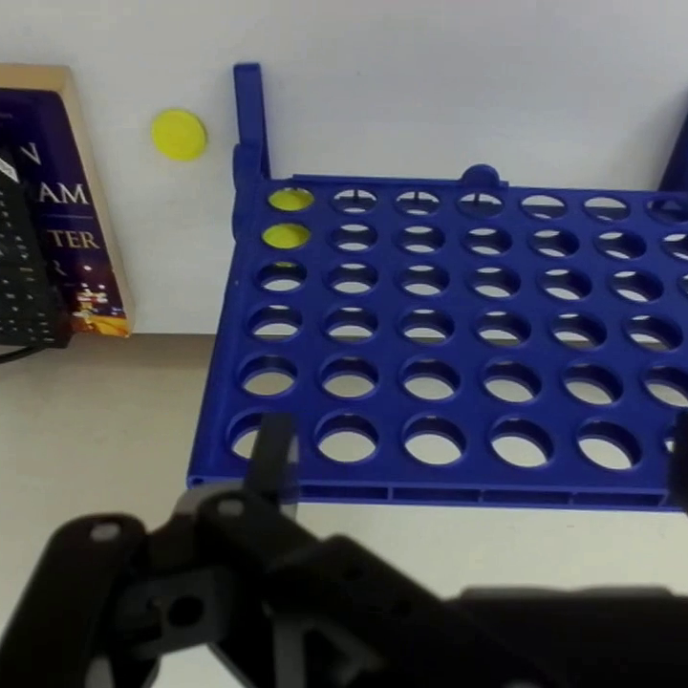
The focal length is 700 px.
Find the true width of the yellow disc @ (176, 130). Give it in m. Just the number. 0.033
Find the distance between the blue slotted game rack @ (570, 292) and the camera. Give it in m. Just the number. 0.351
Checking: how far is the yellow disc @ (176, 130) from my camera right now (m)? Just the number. 0.423
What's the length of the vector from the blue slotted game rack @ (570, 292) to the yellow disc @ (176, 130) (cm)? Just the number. 25.0
